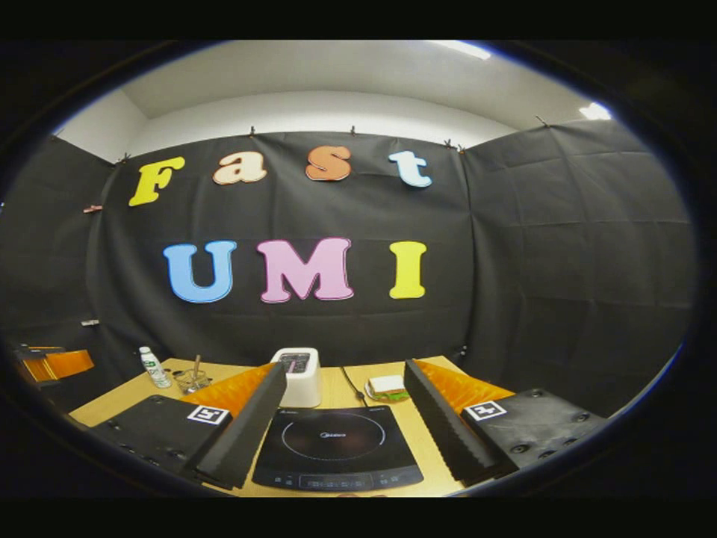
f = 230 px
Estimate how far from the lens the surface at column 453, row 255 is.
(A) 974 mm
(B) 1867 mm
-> A
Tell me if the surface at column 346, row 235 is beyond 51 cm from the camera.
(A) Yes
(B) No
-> A
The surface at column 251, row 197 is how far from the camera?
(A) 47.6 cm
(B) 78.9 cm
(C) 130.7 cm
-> B
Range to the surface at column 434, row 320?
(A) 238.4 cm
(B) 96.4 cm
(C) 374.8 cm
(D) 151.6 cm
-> B
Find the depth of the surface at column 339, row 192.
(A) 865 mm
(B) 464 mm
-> A
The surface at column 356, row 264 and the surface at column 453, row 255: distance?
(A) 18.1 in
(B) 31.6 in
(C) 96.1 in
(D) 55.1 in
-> A
